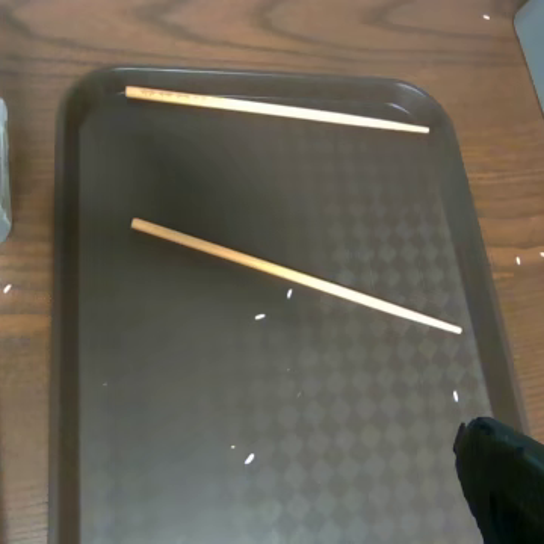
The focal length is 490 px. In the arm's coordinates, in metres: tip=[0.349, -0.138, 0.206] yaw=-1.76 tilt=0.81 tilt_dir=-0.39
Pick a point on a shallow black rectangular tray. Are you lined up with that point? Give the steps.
Shallow black rectangular tray: pixel (256, 429)
Going straight down, the gripper lands at: (153, 443)
Offset right in the image: about 0.062 m
Offset up in the image: about 0.009 m
Image right, in the arm's axes = (cos(yaw), sin(yaw)) = (cos(-1.76), sin(-1.76)) = (-0.188, -0.982)
Image up, in the arm's axes = (-sin(yaw), cos(yaw)) = (0.982, -0.188)
Move = offset right * image right + offset up * image up = 0.062 * (-0.188, -0.982) + 0.009 * (0.982, -0.188) = (-0.003, -0.063) m
Goal = tip + move = (0.349, -0.138) + (-0.003, -0.063) = (0.346, -0.201) m
Length of the move = sqrt((-0.003)^2 + (-0.063)^2) = 0.063 m
Lined up (within 0.02 m)? 0.063 >= 0.02, so no
